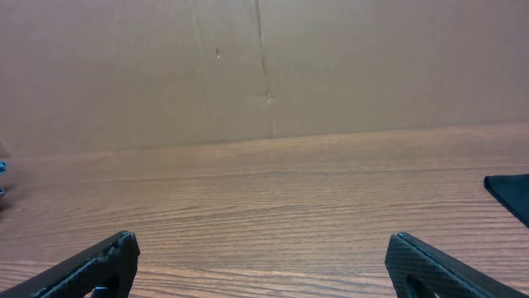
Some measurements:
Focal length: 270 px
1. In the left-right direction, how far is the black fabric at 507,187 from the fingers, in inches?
13.1 in right
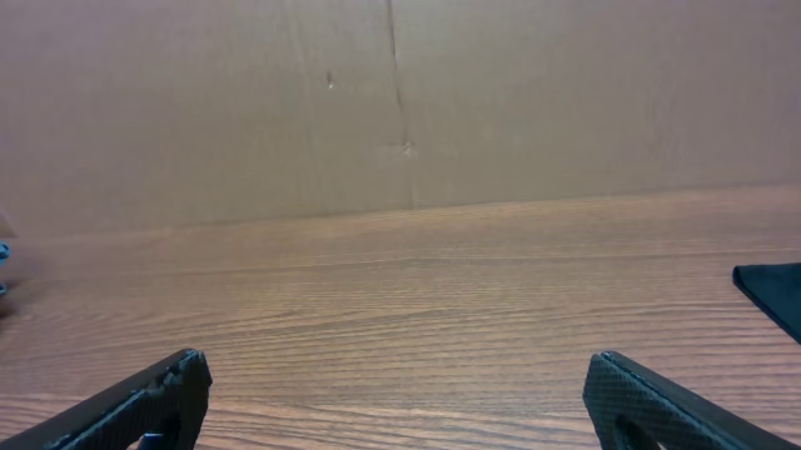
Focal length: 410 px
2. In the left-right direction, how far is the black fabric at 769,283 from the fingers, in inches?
13.2 in right
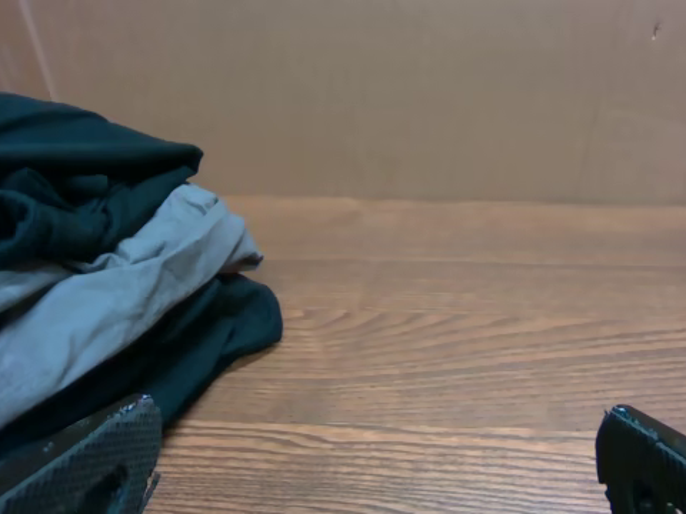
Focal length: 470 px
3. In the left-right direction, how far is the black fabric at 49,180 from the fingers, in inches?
7.2 in left
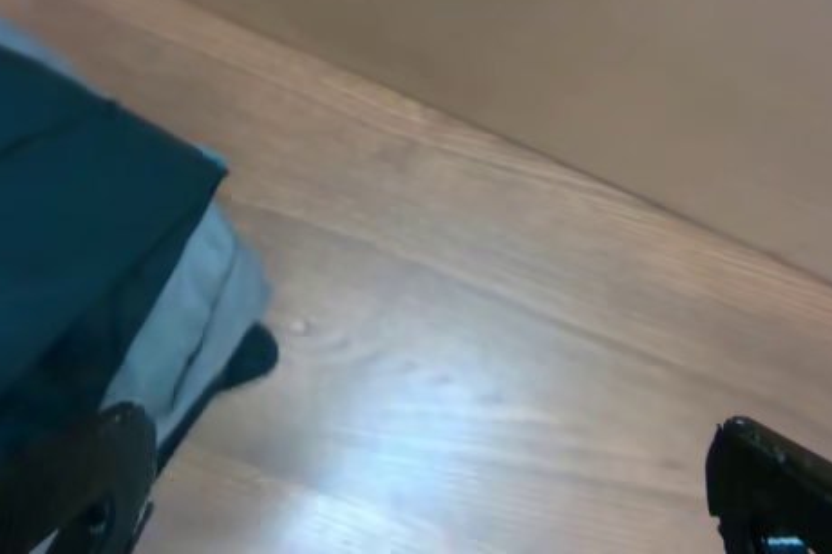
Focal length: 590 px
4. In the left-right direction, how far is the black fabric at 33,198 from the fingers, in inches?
9.3 in left
